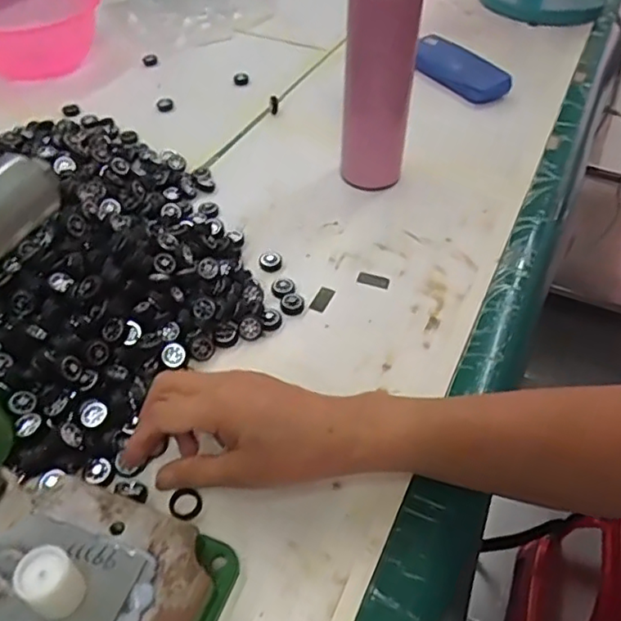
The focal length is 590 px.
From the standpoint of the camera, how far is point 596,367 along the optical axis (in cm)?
153.7

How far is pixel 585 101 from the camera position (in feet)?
2.451

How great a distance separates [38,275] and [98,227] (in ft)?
0.217

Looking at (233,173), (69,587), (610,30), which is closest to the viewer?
(69,587)

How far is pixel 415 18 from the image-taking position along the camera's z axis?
1.586 ft

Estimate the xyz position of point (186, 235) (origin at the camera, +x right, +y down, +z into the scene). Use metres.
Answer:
(-0.103, -0.063, 0.495)

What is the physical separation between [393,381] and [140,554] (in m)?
0.211

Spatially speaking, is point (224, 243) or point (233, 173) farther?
point (233, 173)

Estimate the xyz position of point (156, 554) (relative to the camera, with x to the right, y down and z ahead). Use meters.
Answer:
(-0.085, 0.135, 0.332)

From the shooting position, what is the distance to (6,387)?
1.359 ft

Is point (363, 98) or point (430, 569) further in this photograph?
point (363, 98)

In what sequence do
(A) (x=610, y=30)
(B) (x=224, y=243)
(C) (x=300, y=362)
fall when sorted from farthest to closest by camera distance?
(A) (x=610, y=30), (B) (x=224, y=243), (C) (x=300, y=362)

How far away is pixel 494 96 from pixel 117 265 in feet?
1.688

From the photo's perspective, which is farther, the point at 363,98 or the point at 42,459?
the point at 363,98

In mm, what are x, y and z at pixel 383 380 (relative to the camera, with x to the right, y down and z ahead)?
(55, 53, 449)

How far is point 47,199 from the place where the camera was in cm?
22.7

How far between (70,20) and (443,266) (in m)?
0.611

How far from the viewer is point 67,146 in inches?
22.51

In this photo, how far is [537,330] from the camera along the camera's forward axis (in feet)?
5.012

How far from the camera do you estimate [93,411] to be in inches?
15.71

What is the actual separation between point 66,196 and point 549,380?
1.429m

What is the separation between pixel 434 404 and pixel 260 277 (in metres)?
0.205

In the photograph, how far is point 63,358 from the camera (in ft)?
1.346
